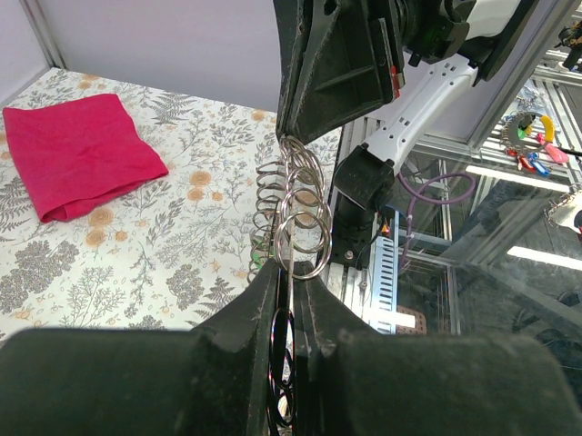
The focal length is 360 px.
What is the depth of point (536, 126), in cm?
85.9
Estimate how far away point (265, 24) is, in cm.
70.9
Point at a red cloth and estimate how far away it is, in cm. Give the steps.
Location: (79, 153)
Edges: (19, 173), (132, 121)
Size in the image = √((132 − 19)² + (173 − 121)²) = 124 px
True size ≈ 22.1 cm
Depth = focal length × true size ÷ size in the image = 360 × 22.1 ÷ 124 = 64.2 cm
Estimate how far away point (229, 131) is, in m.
0.753
